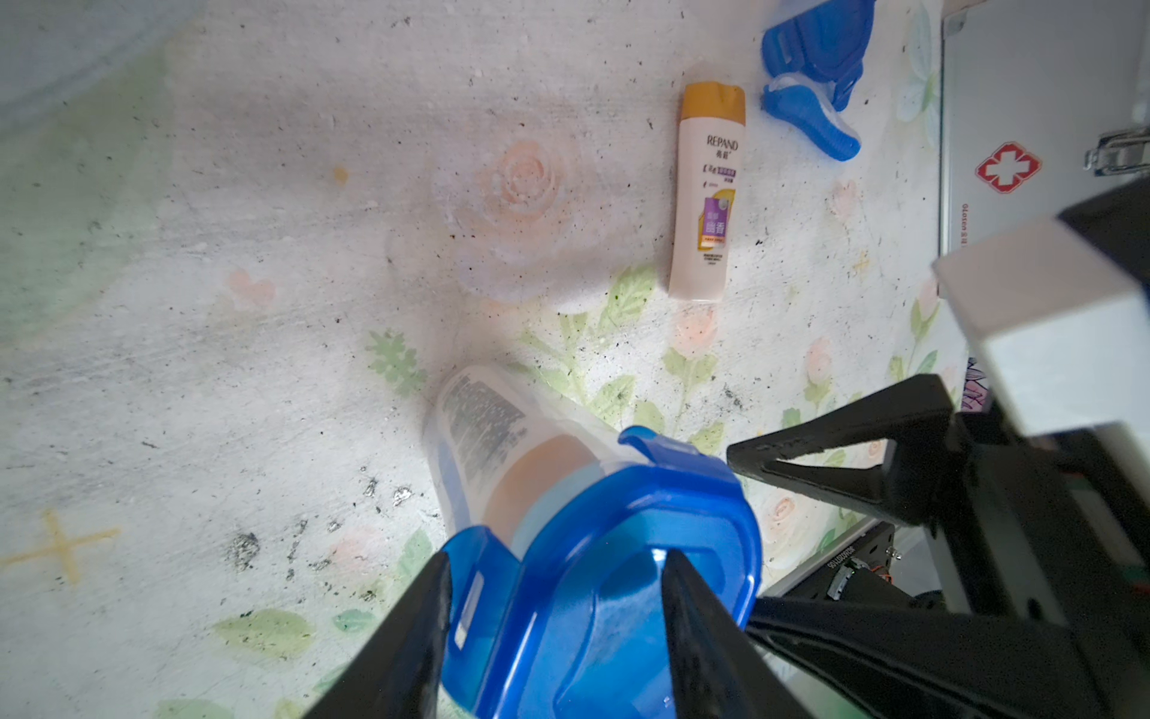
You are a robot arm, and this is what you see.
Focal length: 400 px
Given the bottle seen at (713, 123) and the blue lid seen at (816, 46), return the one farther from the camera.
blue lid
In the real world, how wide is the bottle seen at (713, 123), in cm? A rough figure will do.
4
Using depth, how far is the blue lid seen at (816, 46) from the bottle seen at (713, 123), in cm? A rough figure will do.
12
